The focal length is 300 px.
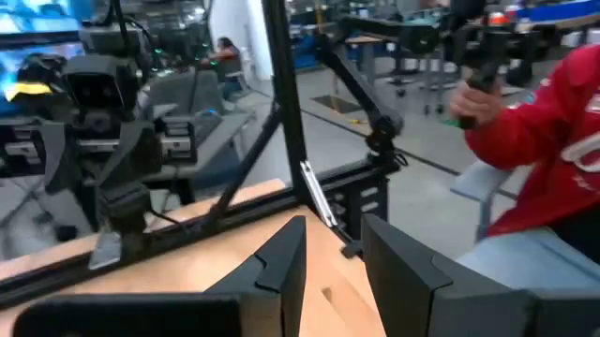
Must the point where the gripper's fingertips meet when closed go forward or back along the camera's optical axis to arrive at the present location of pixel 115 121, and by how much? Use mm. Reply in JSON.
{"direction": "forward", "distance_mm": 205}

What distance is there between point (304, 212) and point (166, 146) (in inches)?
16.53

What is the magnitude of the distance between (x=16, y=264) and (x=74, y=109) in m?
0.55

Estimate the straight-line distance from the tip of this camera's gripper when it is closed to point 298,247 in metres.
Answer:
0.03

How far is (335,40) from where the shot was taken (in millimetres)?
774

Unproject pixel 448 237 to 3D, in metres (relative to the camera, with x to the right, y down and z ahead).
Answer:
(0.938, 0.417, 1.940)

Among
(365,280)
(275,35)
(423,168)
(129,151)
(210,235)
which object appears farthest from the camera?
(423,168)

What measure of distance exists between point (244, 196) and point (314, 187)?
0.22m

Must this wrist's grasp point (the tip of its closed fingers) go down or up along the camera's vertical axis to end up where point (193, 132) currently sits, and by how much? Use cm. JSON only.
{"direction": "up", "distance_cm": 6.3}

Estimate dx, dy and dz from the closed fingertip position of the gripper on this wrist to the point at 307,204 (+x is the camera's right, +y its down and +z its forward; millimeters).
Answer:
(3, 57, 615)

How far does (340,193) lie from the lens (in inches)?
30.32

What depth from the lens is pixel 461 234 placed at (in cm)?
194.2

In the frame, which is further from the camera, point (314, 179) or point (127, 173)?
point (314, 179)

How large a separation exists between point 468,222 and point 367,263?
7.418ft

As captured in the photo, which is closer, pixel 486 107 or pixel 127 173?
pixel 127 173

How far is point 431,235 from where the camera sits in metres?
1.97

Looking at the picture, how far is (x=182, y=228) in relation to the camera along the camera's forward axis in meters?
0.66

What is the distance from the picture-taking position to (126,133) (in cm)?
30.2

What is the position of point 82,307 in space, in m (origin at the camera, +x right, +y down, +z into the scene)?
(-0.026, 0.016, 0.036)

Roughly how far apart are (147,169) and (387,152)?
61.4cm

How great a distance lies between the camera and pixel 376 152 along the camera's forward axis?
0.81 meters

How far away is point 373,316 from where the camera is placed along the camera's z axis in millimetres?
423

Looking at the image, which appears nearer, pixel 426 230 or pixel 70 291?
pixel 70 291

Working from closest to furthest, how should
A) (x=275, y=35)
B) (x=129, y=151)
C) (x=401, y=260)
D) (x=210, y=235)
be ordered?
1. (x=401, y=260)
2. (x=129, y=151)
3. (x=275, y=35)
4. (x=210, y=235)

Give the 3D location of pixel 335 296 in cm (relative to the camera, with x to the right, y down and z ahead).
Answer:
(5.0, 19.1, 46.6)

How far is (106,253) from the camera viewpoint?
0.60m

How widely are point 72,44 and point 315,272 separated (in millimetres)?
1301
